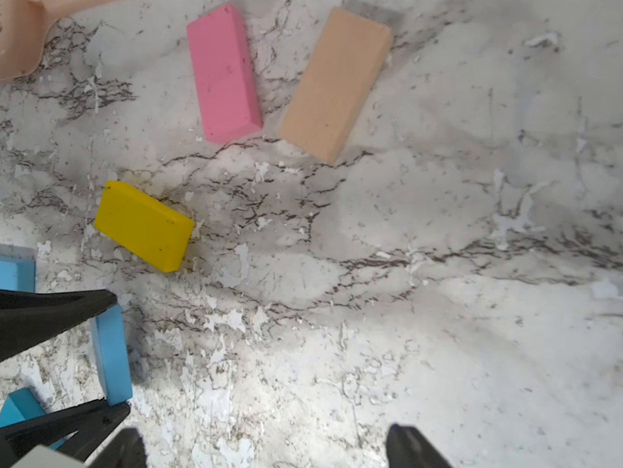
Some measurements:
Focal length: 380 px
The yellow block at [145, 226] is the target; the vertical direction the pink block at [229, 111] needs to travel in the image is down.
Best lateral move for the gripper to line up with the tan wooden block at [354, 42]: right.
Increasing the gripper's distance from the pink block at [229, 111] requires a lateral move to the right.
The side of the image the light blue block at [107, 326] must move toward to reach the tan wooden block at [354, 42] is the right.
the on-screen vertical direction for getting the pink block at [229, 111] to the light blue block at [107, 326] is down
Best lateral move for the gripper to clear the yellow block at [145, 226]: right.
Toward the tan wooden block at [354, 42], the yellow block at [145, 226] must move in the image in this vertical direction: up.
